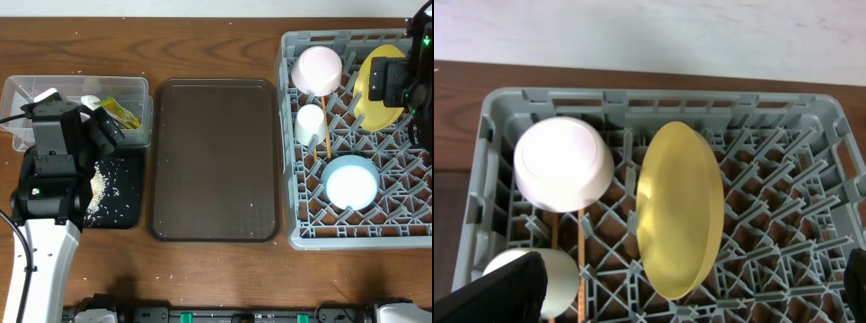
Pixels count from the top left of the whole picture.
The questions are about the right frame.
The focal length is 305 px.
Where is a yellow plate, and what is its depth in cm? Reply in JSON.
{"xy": [680, 210], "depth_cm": 34.9}
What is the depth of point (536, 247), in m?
0.370
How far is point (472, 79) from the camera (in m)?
0.462
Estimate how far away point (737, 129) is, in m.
0.493
